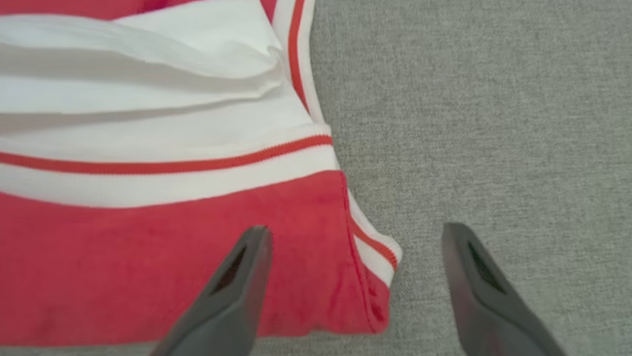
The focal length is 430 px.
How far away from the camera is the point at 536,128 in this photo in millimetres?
161

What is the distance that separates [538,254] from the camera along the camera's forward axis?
14.4 centimetres

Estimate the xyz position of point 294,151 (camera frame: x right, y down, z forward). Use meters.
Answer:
(-0.007, -0.009, 0.146)

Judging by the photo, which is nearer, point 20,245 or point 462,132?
point 20,245

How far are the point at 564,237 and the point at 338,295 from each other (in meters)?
0.084

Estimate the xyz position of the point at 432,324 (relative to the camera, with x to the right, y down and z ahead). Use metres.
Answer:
(0.038, 0.048, 0.136)

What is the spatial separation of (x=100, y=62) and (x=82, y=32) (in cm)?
1.0

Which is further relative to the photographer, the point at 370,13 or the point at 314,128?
the point at 370,13

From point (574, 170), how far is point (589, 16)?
0.077 metres

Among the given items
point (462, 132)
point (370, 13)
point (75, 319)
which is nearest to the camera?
point (75, 319)

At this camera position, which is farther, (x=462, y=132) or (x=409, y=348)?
(x=462, y=132)

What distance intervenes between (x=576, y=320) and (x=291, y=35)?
146 millimetres

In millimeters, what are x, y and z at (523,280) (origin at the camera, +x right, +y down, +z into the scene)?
(71, 35, 141)

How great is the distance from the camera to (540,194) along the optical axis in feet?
0.497

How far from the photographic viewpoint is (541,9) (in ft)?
0.600

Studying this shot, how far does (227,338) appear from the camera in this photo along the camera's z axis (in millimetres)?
79

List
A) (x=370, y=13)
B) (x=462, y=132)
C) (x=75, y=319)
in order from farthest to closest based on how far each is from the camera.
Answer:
(x=370, y=13) → (x=462, y=132) → (x=75, y=319)

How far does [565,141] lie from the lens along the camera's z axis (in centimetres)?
15.9

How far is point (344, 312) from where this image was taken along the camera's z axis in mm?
134

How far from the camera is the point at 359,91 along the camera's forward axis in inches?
6.51

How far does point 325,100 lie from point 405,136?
0.033 m

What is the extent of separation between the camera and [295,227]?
0.455 ft

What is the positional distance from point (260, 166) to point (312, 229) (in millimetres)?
28
